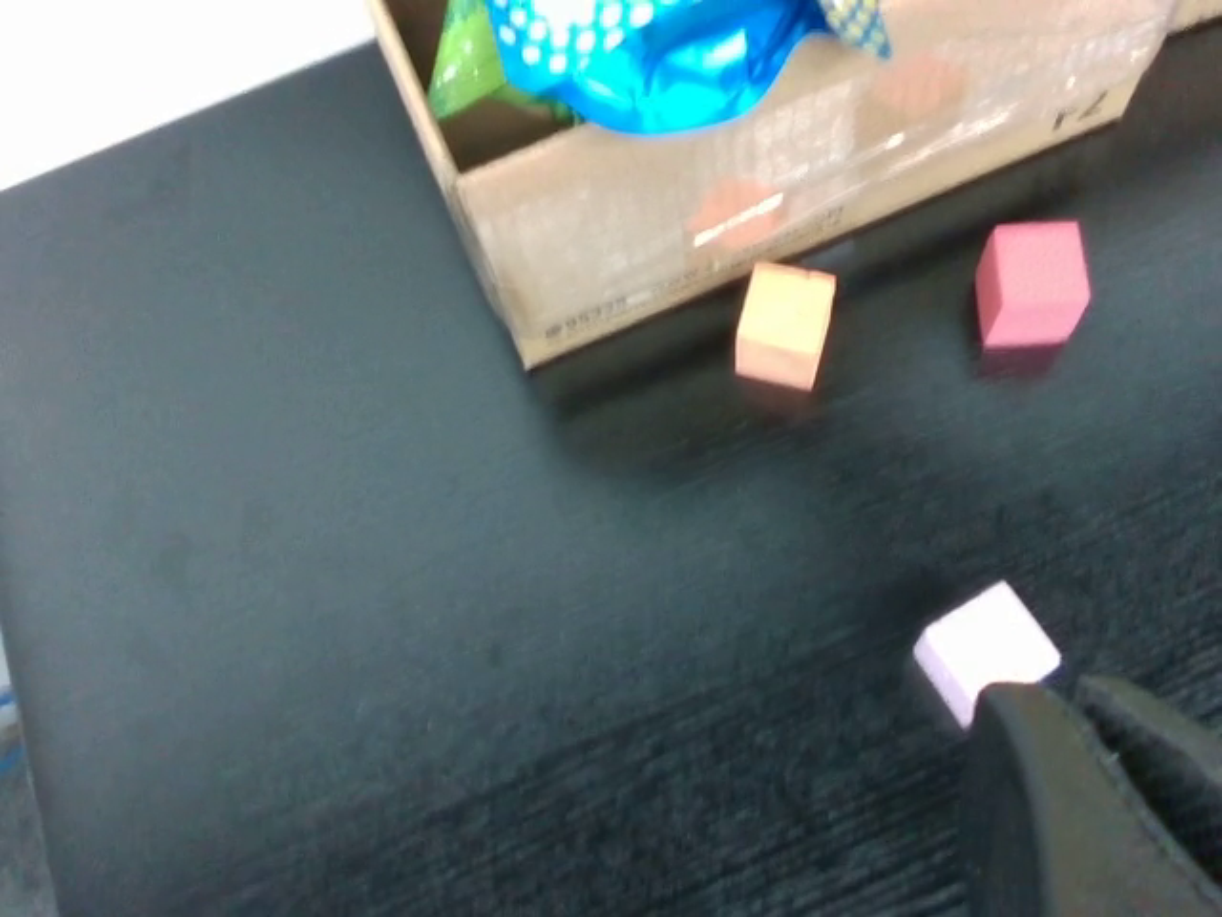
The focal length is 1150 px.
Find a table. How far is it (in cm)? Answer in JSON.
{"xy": [289, 537], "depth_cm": 52.8}
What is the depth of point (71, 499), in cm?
54.9
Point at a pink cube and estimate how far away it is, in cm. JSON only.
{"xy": [1033, 285], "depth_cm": 49.4}
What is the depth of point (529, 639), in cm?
49.7
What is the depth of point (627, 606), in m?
0.497
